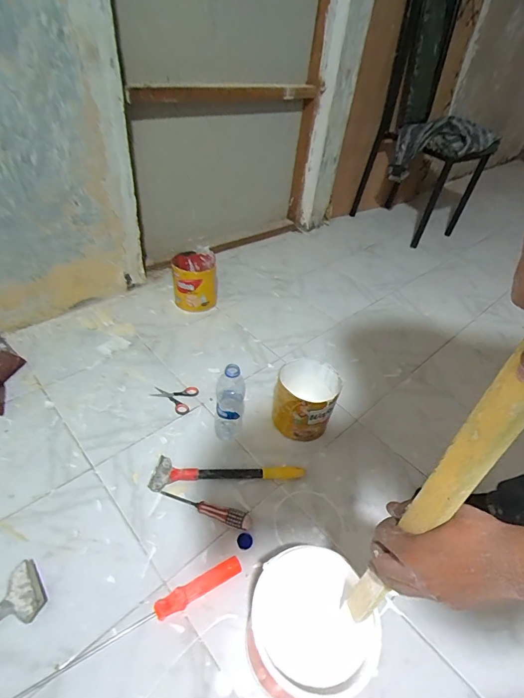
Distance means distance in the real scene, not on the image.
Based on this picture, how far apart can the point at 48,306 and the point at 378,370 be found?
109.9cm

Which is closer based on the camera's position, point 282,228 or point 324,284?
point 324,284

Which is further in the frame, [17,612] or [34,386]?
[34,386]

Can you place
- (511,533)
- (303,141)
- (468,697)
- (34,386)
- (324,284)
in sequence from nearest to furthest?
(511,533), (468,697), (34,386), (324,284), (303,141)

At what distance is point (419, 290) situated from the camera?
64.22 inches

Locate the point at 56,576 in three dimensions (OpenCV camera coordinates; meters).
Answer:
(-0.381, 0.422, 0.693)

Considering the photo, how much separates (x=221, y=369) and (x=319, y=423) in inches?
13.63

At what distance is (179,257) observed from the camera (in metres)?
1.328

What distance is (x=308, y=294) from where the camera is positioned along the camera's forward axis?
60.33 inches

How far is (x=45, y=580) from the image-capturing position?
0.683 m

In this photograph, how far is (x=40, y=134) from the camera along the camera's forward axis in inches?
36.93

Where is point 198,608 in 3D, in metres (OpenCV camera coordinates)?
(-0.114, 0.470, 0.675)

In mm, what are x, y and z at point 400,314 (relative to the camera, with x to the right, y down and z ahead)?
(551, -136, 1483)

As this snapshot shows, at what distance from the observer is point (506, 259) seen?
198.8 centimetres

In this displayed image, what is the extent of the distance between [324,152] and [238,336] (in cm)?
107.0

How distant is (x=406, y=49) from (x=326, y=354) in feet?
5.664

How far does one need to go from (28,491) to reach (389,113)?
2.327m

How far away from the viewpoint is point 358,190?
2.213 m

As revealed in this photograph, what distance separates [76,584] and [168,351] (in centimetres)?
63.9

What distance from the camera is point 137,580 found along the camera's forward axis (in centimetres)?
70.0

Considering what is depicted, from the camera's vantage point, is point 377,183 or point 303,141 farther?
point 377,183

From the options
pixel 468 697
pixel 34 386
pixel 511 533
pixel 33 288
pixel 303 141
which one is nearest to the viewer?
pixel 511 533

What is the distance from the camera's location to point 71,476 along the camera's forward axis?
840mm
